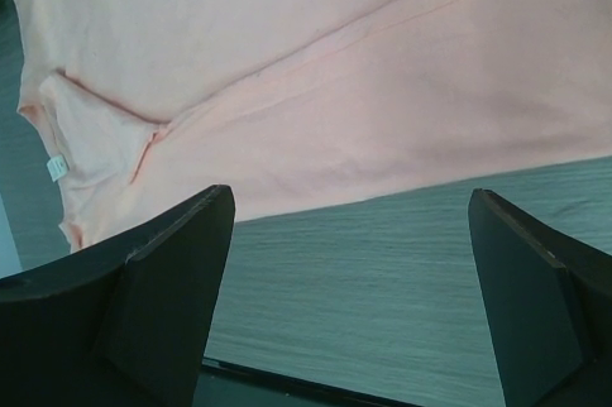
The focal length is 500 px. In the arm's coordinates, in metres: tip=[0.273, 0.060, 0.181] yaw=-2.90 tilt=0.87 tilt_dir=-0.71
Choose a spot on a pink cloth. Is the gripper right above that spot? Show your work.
Pink cloth: pixel (401, 10)
Going straight down, the gripper lands at: (517, 118)
Gap right in the image ≈ -0.076 m
Gap up in the image ≈ 0.061 m
Image right, in the arm's axes = (cos(yaw), sin(yaw)) = (cos(-2.90), sin(-2.90)) = (-0.971, -0.239)
Image up, in the arm's axes = (-sin(yaw), cos(yaw)) = (0.239, -0.971)
Move = gap right × image right + gap up × image up = -0.076 × (-0.971, -0.239) + 0.061 × (0.239, -0.971) = (0.088, -0.041) m
Target = tip + move = (0.273, 0.060) + (0.088, -0.041) = (0.361, 0.019) m
Length of the move = √(0.088² + (-0.041)²) = 0.097 m
Lined up (within 0.02 m)? 0.097 ≥ 0.02, so no
